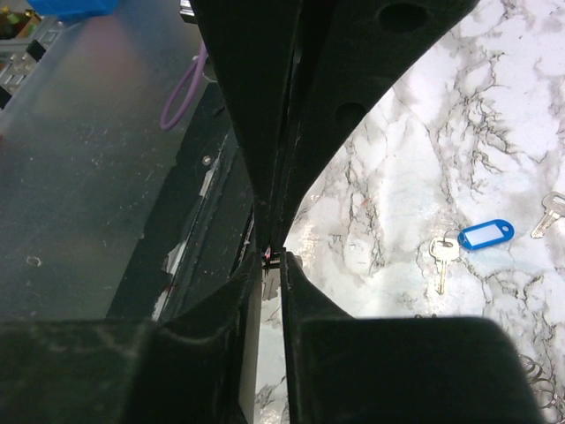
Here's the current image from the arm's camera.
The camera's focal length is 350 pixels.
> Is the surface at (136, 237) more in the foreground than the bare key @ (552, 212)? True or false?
false
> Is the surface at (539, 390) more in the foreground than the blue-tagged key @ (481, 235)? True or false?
true
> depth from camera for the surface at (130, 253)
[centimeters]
39.4 cm
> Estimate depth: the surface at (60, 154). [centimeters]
50.4 cm
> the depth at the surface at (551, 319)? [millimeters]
275 mm
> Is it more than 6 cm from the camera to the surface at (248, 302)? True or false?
true
